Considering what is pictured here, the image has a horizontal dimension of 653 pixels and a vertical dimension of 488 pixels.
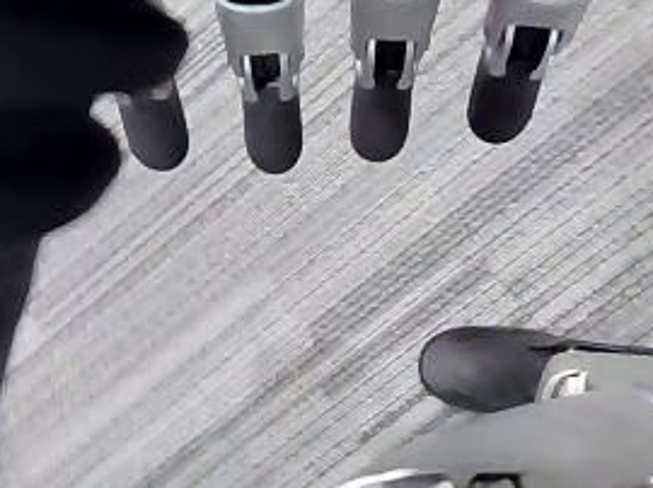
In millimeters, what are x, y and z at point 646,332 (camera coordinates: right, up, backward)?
(224, -63, -542)

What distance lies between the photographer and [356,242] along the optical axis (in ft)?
1.96

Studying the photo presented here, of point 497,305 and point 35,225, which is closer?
point 35,225

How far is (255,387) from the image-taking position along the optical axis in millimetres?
592

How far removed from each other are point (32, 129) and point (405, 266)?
1.760 feet

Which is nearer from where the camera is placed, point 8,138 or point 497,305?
point 8,138

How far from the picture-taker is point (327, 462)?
0.57m

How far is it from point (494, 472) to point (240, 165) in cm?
50.7

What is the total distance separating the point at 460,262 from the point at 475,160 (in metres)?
0.08

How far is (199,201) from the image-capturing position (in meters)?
0.64

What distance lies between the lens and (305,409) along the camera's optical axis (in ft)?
1.90

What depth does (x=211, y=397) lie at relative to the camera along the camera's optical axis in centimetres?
59.8

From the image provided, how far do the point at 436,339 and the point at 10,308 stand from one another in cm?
50.1

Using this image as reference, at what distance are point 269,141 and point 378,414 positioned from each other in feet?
1.39

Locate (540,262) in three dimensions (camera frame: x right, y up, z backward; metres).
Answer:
(0.157, -0.014, -0.564)

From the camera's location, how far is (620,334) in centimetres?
54.4

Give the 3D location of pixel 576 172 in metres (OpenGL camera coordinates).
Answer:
(0.185, 0.052, -0.573)

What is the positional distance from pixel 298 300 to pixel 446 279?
0.387 feet

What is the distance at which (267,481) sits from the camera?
0.58 metres

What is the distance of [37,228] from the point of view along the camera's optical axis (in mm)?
58
